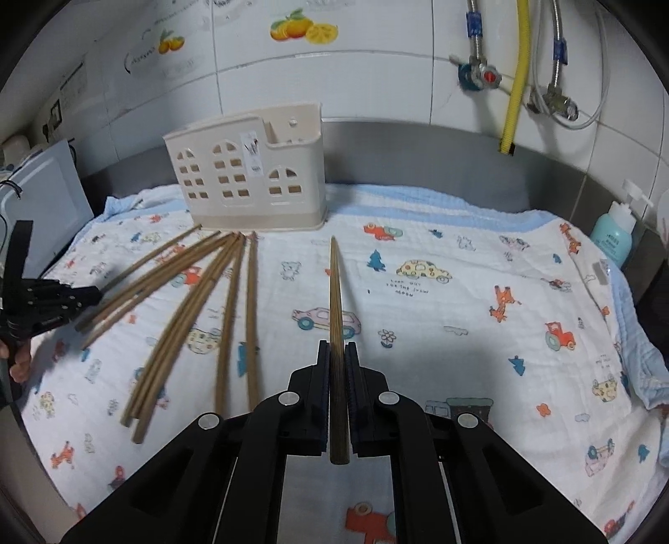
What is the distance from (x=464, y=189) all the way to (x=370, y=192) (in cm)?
14.9

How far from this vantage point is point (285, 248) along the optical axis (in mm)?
275

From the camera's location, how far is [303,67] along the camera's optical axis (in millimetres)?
272

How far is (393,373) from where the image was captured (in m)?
0.17

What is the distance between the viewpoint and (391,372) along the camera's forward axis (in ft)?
0.56

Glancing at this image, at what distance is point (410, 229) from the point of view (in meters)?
0.30

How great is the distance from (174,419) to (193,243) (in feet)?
0.75

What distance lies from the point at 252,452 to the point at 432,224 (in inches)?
12.37

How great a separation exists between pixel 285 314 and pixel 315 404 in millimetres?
137

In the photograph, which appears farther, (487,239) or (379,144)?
(379,144)

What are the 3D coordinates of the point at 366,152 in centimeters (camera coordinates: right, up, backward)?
(4.7, 19.0, -33.4)

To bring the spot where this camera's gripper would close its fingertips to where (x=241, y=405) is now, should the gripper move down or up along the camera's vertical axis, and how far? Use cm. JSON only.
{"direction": "down", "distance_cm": 4.5}

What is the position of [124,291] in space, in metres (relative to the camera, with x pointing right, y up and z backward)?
(-0.252, -0.008, -0.235)

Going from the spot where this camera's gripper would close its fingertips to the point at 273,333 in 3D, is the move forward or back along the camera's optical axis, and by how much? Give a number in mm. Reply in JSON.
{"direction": "forward", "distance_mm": 68}

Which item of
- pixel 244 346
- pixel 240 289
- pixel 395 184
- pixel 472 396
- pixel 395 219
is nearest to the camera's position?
pixel 472 396

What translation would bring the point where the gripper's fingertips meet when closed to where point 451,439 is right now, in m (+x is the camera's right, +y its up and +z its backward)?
(0.036, -0.012, 0.066)

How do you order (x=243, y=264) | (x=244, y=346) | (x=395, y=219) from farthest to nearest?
(x=395, y=219) > (x=243, y=264) > (x=244, y=346)

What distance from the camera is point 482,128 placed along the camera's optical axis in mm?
287

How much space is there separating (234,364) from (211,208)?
0.21 m

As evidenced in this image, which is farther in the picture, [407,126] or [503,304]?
[407,126]

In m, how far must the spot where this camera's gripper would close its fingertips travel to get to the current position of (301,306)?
0.09

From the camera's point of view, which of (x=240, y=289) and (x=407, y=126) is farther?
(x=407, y=126)

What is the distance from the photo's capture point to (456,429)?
62 millimetres

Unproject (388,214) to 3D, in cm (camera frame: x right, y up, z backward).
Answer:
(7.1, 9.3, -32.4)

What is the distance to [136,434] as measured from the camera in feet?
0.41

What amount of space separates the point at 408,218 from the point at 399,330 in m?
0.18

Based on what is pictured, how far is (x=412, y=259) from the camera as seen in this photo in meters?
0.26
